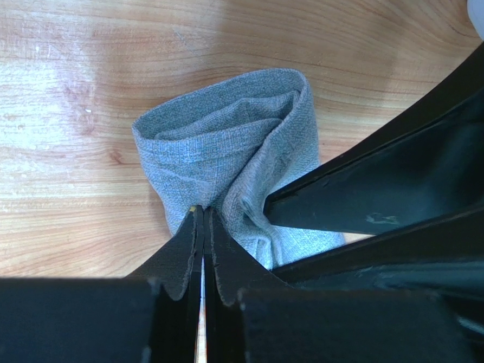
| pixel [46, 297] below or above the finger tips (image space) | below |
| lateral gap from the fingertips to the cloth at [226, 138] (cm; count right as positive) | +1 |
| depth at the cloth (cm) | 14 |
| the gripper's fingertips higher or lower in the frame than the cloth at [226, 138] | lower |
